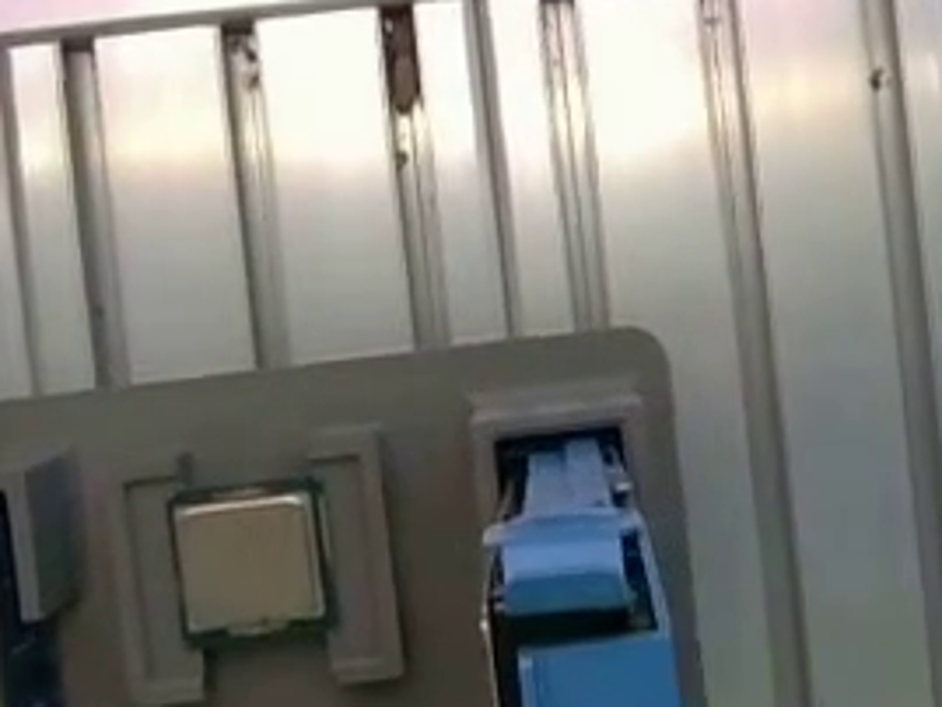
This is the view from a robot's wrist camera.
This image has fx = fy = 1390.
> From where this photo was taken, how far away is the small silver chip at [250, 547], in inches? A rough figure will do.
About 13in from the camera.
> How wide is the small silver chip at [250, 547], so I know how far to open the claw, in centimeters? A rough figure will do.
About 3cm, judging by the image.
